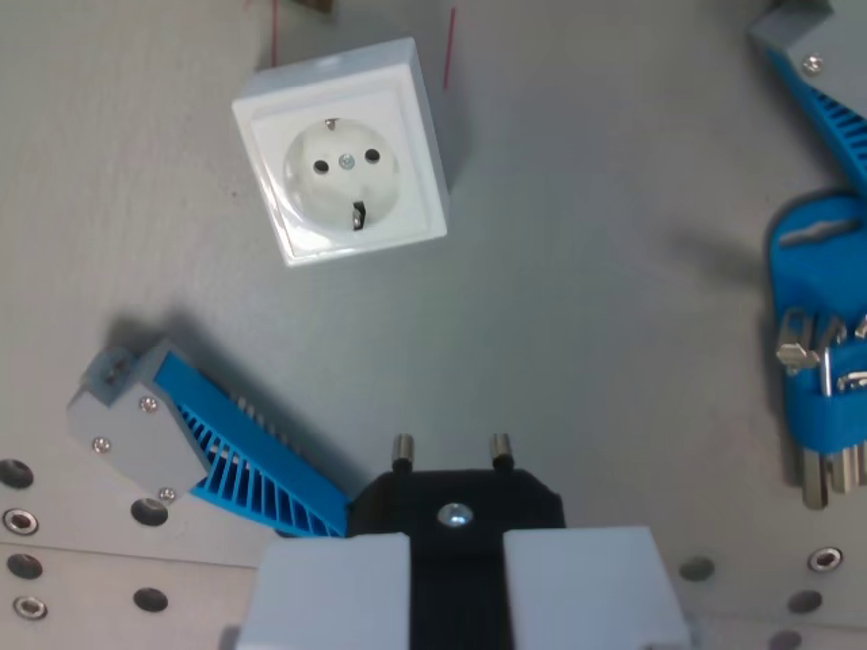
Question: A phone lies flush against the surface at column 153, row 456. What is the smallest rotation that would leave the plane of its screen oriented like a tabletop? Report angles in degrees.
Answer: 1

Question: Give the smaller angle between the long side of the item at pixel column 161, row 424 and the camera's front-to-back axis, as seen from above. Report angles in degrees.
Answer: 40

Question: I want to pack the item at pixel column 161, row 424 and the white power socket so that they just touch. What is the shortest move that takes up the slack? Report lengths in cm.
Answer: 8.3

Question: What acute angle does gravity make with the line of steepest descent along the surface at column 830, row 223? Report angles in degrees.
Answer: 73

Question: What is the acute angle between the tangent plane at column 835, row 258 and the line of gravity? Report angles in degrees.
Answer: 79

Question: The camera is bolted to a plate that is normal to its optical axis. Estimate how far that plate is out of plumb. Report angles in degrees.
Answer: 62

